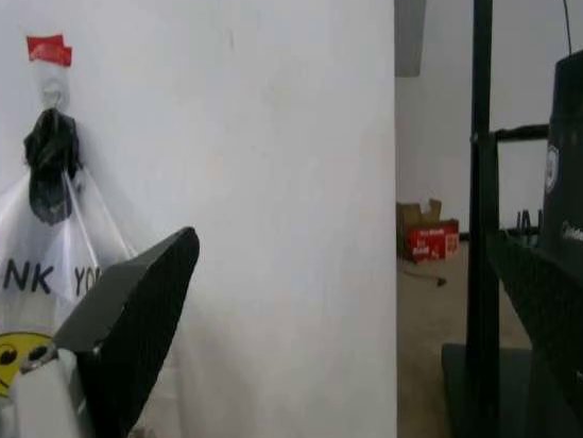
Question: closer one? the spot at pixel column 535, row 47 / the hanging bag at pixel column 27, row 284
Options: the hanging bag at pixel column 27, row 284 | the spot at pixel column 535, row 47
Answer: the hanging bag at pixel column 27, row 284

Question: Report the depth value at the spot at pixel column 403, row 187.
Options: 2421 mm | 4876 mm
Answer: 2421 mm

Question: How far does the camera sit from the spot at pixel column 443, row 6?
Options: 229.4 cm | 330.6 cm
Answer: 229.4 cm

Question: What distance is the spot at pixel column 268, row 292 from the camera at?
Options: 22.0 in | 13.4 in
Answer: 22.0 in

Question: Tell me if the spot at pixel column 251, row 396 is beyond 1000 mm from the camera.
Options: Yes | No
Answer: No

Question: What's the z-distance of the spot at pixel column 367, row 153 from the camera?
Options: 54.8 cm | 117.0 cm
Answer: 54.8 cm

